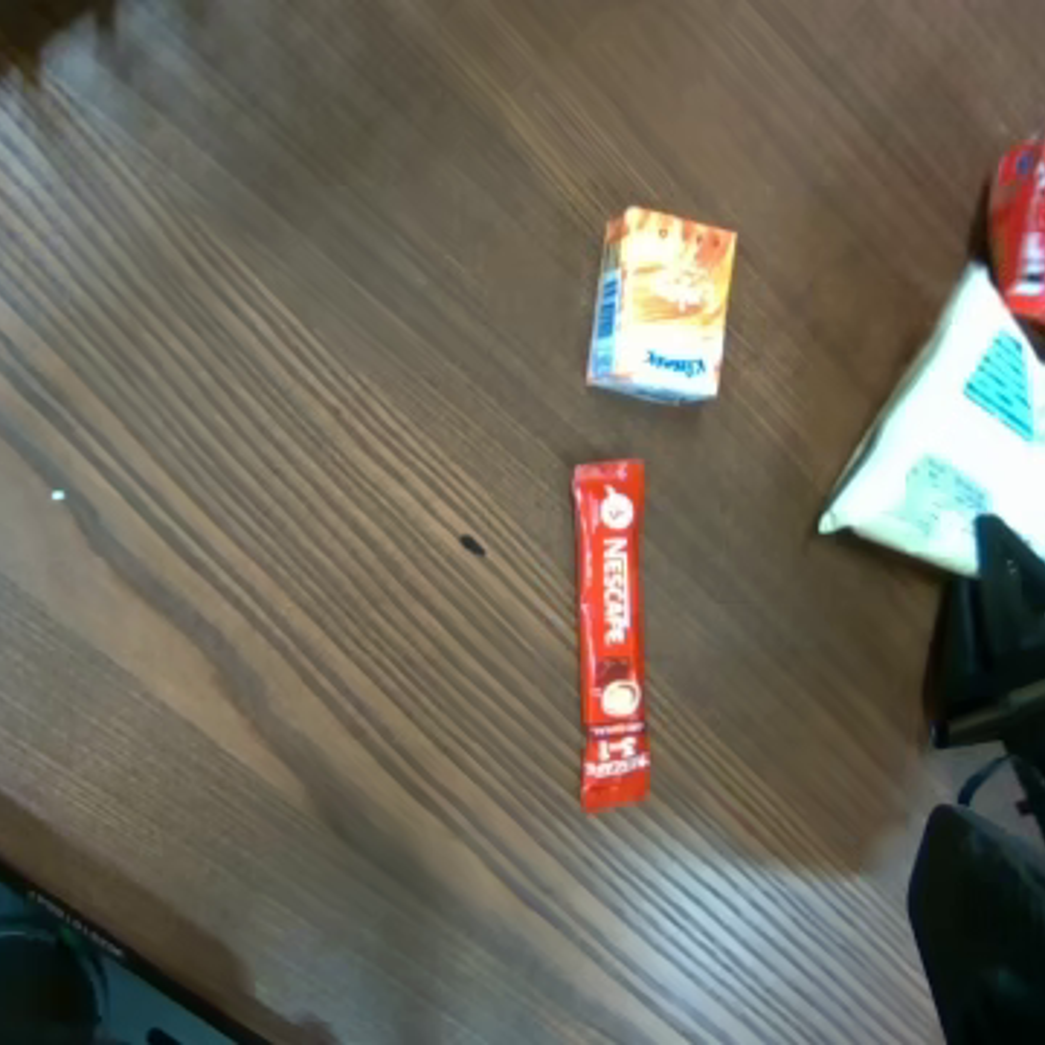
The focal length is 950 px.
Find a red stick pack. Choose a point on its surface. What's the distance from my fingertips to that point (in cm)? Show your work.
Where the fingertips would meet: pixel (433, 858), depth ≈ 9.5 cm
Red stick pack: pixel (611, 483), depth ≈ 41.3 cm
Ahead = object depth - fingertip depth = 41.3 - 9.5 = 31.8 cm
Right of the fingertips ≈ 7.5 cm
Down from the fingertips ≈ -5.2 cm
Distance = sqrt(ahead^2 + right^2 + down^2) = sqrt(31.8^2 + 7.5^2 + (-5.2)^2) = 33.1 cm
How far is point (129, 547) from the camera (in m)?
0.366
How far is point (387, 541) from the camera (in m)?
0.395
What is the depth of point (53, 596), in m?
0.359
